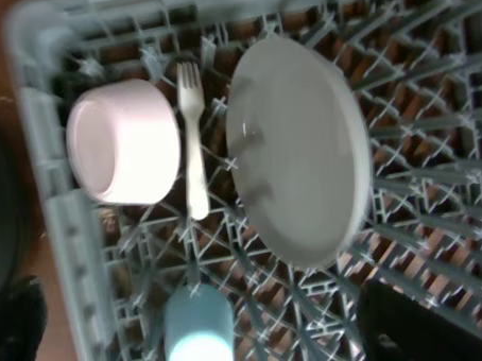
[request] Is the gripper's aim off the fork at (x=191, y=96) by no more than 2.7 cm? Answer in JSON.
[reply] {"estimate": true}
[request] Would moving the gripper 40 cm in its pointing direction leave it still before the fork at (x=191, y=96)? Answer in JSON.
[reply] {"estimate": false}
